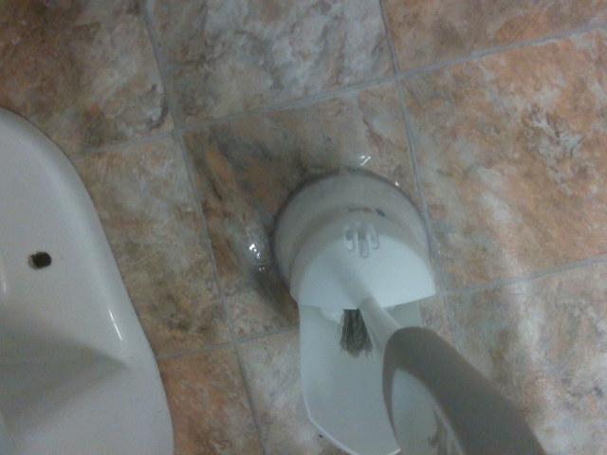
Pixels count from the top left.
**Question:** Please report the distance between the lens and point (229, 190).
**Answer:** roughly 50.4 cm

**Question:** Find the depth of point (553, 103).
**Answer:** roughly 48.5 cm

**Question:** Can you tell how far point (129, 431) is from the camera?
**Answer:** roughly 48.4 cm

**Question:** depth of point (370, 410)
**Answer:** roughly 38.7 cm

**Question:** From this vantage point, how far off is point (357, 261)?
**Answer:** roughly 33.7 cm

**Question:** How much distance separates the camera from point (130, 174)?
**Answer:** roughly 50.5 cm

